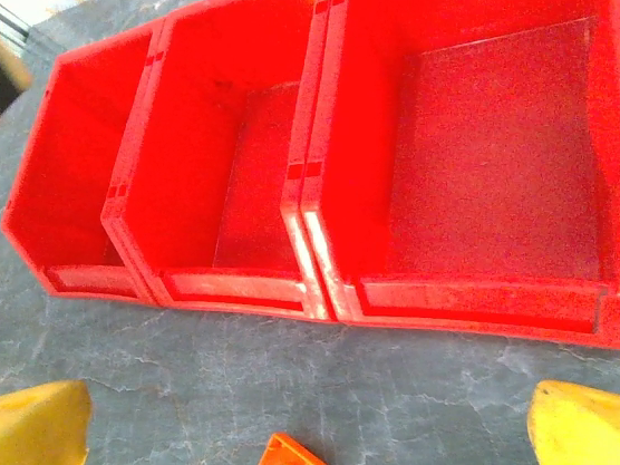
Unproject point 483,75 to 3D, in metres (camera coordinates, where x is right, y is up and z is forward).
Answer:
(0.097, 0.088, 0.244)

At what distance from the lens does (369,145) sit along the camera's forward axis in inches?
8.72

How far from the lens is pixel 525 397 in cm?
18.8

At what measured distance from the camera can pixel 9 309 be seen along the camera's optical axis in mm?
403

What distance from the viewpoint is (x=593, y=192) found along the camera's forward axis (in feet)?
0.649

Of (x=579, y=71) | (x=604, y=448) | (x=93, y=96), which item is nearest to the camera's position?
(x=604, y=448)

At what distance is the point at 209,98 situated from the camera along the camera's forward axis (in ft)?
0.967

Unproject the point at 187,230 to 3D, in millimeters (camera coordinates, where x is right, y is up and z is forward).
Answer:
(-77, 1, 276)

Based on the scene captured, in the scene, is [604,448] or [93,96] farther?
[93,96]

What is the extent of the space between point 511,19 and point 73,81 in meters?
0.307

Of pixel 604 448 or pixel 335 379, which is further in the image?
pixel 335 379

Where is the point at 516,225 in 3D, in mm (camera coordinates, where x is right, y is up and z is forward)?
(100, 3, 210)

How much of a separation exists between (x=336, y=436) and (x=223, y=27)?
0.244 metres

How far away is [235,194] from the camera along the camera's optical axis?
0.305 metres

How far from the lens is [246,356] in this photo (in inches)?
10.35

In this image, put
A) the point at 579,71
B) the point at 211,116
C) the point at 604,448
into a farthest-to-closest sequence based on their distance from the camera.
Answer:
the point at 211,116, the point at 579,71, the point at 604,448

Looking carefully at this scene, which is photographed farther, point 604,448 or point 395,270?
point 395,270

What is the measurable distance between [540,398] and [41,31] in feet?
2.280

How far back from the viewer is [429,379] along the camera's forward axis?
209mm

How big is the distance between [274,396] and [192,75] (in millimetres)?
206

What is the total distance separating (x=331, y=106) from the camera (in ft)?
0.615

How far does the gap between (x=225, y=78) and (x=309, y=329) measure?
0.595 feet

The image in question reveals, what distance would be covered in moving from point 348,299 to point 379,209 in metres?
0.059
